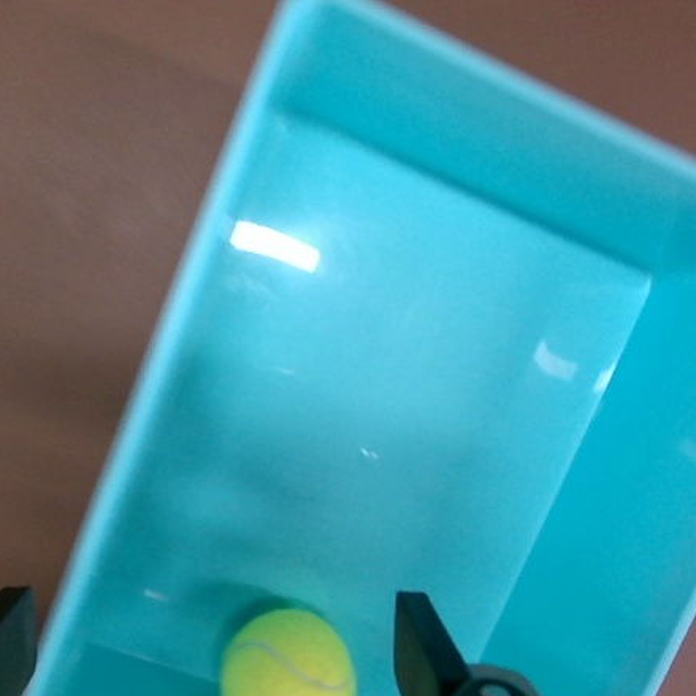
what move, relative to the hand itself, reaches the blue bin seen at 455,365
right: 4.5 inches, up: 2.0 inches and forward: 6.5 inches
What's the lateral misalignment of the tennis ball seen at 286,680 relative to the jaws?
right: 0.9 inches
How far does the arm still need to advance before the fingertips are even with the tennis ball seen at 286,680?
4.4 inches
Along the tool's up/down axis, how far is the tennis ball seen at 286,680 from the gripper's pointing line?
down: 3.7 inches
